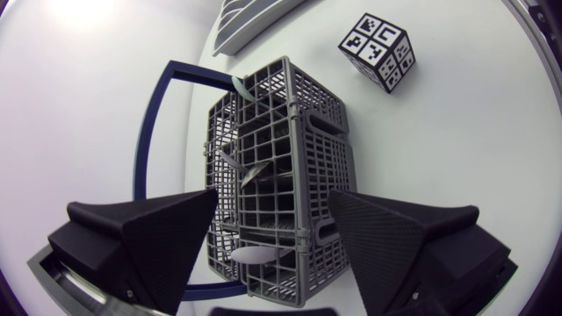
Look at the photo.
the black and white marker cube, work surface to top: 6.1 centimeters
